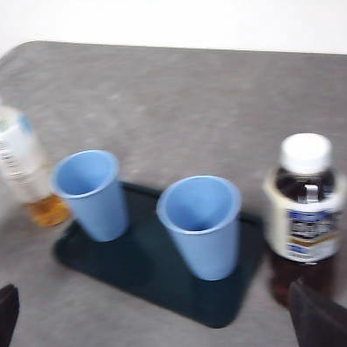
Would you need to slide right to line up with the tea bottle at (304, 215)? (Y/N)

Y

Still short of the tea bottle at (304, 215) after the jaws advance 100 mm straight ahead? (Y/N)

Y

